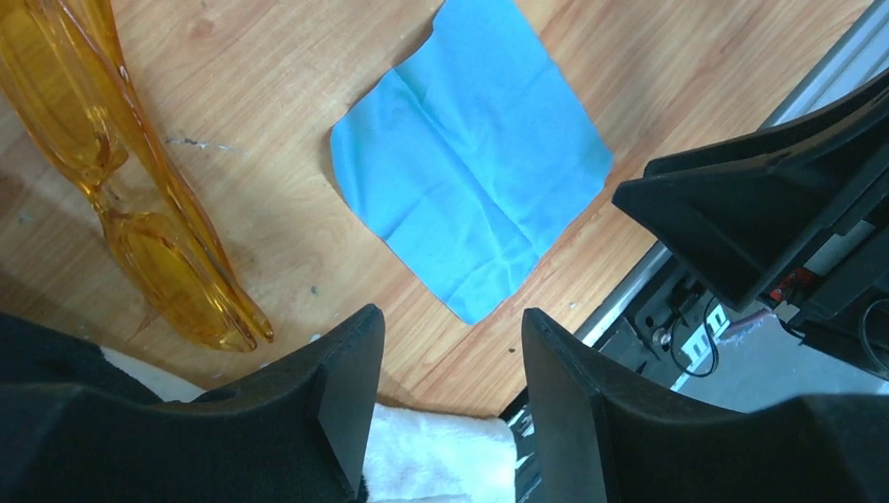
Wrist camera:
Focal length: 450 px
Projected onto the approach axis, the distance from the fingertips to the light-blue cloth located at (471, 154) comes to eleven centimetres.
